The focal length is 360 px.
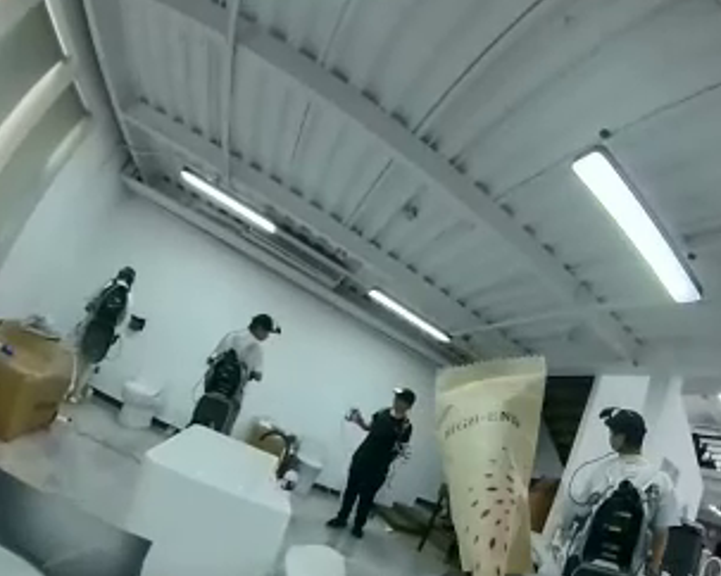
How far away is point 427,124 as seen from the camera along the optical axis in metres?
2.458

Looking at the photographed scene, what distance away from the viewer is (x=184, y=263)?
5.325 m

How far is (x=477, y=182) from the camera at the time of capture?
2.644 m

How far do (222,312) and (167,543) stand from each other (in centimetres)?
400.9

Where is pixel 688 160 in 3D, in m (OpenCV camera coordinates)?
(1.651, -0.836, 1.449)

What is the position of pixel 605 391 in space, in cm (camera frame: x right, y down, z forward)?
(272.5, 106.5, 327.8)

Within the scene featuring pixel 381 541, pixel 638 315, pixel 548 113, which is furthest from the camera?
pixel 381 541

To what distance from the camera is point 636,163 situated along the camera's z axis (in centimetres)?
169.4

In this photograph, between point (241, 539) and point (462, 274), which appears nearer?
point (241, 539)

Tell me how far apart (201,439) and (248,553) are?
110.7cm

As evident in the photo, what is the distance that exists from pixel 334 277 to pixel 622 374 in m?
3.939

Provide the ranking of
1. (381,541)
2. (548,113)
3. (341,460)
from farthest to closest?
(341,460), (381,541), (548,113)

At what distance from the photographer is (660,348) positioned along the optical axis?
8.894 ft

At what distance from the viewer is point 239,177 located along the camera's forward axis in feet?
13.647

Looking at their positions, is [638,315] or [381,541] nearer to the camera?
[638,315]

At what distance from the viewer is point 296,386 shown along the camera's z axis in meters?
5.257

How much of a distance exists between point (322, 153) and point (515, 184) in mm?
1742

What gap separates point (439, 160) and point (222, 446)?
2.570 meters

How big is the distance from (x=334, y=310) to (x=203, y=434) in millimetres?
3198

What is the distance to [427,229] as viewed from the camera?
355.0 cm

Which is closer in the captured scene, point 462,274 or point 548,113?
point 548,113

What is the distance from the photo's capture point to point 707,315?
2.081 m

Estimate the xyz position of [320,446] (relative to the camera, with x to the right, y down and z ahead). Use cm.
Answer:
(-69.4, 227.9, 511.3)
